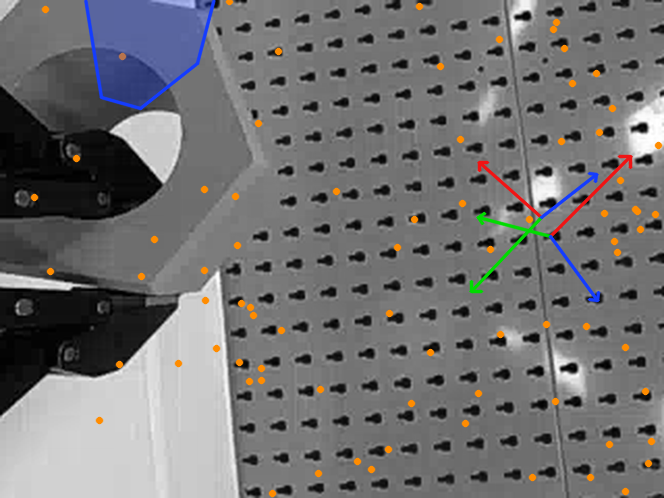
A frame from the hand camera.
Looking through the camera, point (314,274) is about 70.4 centimetres away.
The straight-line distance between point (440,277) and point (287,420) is 32.2 centimetres.
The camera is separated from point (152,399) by 50.2 centimetres.
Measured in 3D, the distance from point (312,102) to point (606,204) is 48.2 centimetres.
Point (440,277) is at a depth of 67.3 centimetres.
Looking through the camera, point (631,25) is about 66.1 centimetres away.
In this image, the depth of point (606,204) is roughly 64.6 centimetres.
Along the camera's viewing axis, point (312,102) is 73.0 centimetres out.
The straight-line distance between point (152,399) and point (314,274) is 29.3 centimetres.
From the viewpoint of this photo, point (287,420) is 69.0 centimetres away.
